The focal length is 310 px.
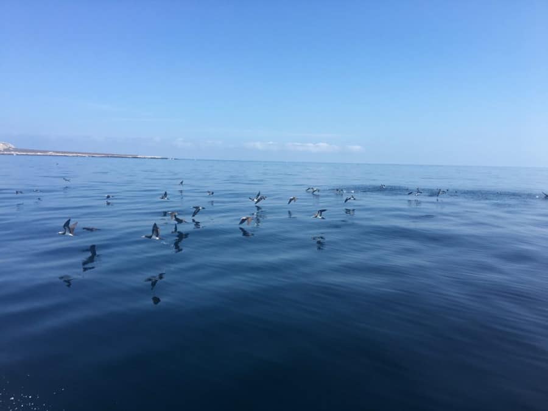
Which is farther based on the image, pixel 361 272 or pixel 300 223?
pixel 300 223

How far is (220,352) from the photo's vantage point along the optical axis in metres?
8.60

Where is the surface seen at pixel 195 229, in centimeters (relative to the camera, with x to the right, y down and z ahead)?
(-591, 178, 2344)

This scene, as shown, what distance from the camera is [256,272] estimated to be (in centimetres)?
1477

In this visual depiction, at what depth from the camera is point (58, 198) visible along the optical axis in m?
36.8

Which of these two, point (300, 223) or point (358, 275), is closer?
point (358, 275)

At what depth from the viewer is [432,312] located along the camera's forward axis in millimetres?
11070

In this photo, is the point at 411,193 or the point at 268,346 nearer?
the point at 268,346

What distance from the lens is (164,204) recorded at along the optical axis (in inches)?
1345

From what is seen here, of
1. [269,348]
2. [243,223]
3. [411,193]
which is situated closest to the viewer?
[269,348]

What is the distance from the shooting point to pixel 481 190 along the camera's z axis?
55.2 m

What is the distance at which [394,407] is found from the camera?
269 inches

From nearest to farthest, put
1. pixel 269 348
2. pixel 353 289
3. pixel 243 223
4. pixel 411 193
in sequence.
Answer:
pixel 269 348 < pixel 353 289 < pixel 243 223 < pixel 411 193

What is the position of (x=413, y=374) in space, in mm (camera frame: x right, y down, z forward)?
(3486, 4226, 7840)

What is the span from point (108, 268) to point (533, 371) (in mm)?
16070

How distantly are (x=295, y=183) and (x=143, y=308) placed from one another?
58226 millimetres

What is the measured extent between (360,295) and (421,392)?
16.9 feet

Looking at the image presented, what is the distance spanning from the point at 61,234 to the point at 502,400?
23298mm

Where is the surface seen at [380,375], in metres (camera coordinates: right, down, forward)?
(2.66, 4.25, 7.79)

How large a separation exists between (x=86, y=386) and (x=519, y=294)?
15278 millimetres

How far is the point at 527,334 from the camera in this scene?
32.0ft

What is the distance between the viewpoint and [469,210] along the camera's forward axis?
1364 inches

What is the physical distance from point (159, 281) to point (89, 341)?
4.58 meters
